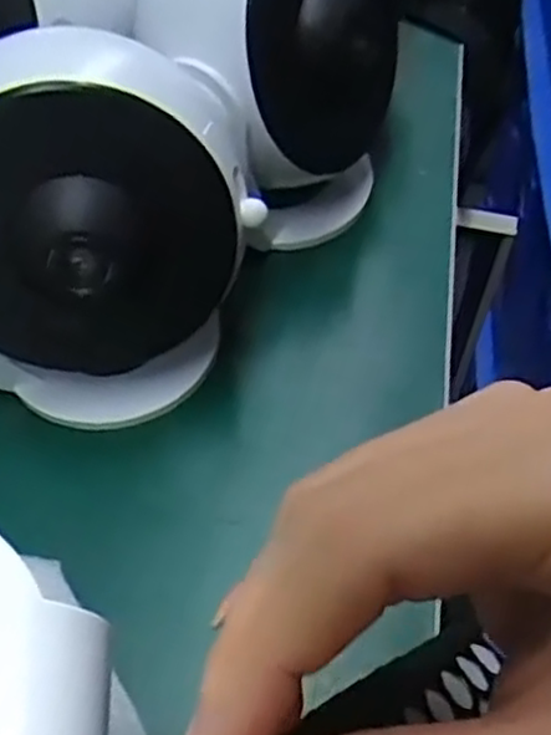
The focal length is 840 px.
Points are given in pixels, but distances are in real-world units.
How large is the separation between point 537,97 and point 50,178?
0.488 metres

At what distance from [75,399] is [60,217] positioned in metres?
0.082

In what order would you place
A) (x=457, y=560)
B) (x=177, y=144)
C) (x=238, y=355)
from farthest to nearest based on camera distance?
(x=238, y=355)
(x=177, y=144)
(x=457, y=560)

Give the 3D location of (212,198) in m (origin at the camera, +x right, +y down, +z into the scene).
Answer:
(-0.020, -0.052, 0.261)

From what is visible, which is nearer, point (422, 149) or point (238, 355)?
point (238, 355)

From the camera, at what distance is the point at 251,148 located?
0.309 m

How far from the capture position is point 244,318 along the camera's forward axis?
1.121 feet

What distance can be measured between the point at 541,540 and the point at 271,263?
0.848 feet

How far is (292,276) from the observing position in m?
0.361

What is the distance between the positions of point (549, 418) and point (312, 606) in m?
0.046

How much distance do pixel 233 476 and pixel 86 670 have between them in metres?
0.162

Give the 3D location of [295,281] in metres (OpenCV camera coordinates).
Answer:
(0.009, -0.036, 0.361)

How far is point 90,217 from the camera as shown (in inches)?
10.09

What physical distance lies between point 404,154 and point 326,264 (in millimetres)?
77

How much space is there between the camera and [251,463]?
31.9 cm

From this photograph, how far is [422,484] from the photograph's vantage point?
12.4 centimetres

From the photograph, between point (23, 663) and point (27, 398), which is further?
point (27, 398)

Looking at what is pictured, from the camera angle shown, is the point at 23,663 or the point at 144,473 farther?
the point at 144,473

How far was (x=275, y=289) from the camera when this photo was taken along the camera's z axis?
354mm

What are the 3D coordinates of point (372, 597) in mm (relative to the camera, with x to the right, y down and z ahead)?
(13, 31, 112)

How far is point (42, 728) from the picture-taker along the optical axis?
0.143 m

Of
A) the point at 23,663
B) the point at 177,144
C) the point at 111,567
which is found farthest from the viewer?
the point at 111,567

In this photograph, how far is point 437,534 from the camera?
0.113m
